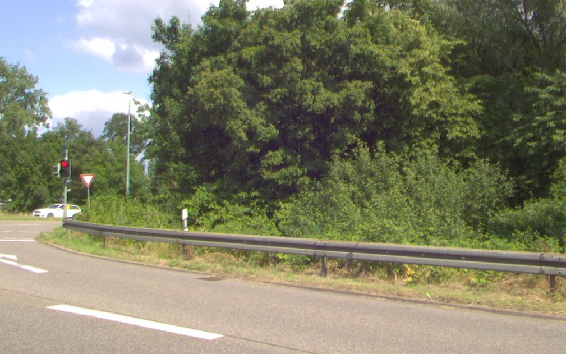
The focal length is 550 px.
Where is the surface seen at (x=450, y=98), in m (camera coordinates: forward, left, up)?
(23.98, -7.32, 3.31)

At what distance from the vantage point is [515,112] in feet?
80.2

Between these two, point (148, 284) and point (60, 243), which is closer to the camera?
point (148, 284)

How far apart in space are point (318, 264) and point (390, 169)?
721 centimetres

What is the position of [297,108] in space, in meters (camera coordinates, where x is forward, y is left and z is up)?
(24.74, -0.65, 2.95)

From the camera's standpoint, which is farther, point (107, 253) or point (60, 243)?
point (60, 243)

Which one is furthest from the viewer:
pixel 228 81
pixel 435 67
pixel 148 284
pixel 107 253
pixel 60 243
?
pixel 435 67

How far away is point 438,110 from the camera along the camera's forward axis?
2317 centimetres

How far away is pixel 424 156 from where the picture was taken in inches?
938

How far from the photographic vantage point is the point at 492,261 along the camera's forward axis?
8.47 m

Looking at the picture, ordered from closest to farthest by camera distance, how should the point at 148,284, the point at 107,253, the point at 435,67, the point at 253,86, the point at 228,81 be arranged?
the point at 148,284
the point at 107,253
the point at 228,81
the point at 435,67
the point at 253,86

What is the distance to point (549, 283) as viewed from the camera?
8.27 meters

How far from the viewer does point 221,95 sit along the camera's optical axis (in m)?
21.1

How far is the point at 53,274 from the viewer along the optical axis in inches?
420

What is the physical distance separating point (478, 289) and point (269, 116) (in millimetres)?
14122

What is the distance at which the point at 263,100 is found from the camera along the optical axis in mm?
25288

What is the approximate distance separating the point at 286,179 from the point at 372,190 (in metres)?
5.05

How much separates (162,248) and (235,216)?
6823mm

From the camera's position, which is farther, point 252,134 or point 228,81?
point 252,134

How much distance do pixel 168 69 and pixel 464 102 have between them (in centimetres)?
1639

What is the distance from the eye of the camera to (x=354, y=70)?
21929 millimetres

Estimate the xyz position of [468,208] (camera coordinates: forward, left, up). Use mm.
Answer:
(21017, -7121, -1182)

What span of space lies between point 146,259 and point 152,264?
0.60 meters
